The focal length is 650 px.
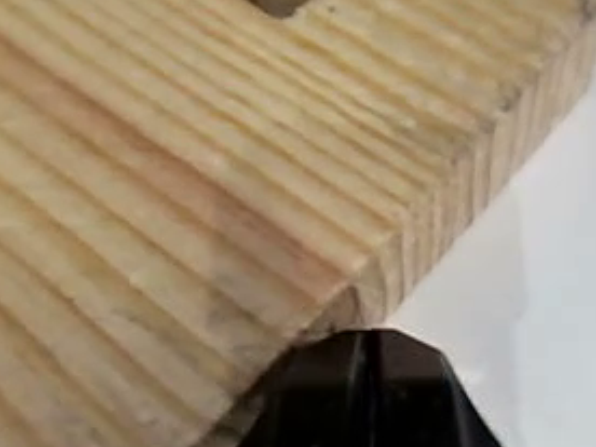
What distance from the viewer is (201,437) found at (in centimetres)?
8.4

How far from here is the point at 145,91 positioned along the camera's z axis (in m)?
0.113

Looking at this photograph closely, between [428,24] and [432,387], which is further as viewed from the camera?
[428,24]

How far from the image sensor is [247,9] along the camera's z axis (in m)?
0.122

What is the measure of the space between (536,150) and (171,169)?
0.069 m

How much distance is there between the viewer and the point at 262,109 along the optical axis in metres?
0.109

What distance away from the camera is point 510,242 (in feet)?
0.390

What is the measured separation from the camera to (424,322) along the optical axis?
0.114 meters

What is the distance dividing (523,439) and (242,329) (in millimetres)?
50

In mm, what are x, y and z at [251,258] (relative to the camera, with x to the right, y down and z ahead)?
(-7, 5, 95)

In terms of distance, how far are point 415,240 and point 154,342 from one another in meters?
0.043

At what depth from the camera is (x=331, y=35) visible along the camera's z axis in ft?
0.380

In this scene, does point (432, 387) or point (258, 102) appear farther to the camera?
point (258, 102)

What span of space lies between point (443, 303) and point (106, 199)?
58 millimetres

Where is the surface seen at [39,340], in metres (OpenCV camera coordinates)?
(-0.034, 0.016, 0.093)

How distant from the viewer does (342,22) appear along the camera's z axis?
117 mm

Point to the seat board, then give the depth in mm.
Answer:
[39, 122], 111 mm
